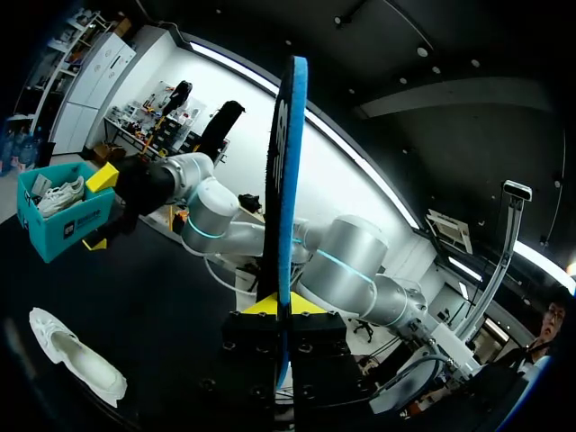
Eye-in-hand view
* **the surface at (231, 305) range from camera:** 0.734 m.
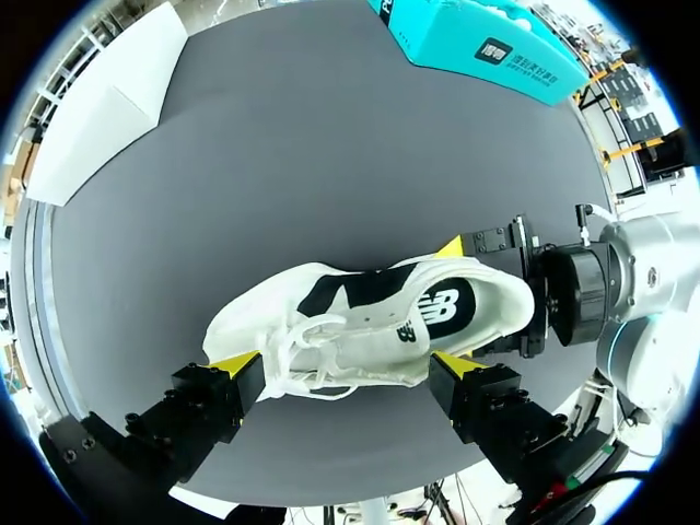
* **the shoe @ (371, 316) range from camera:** 0.154 m.
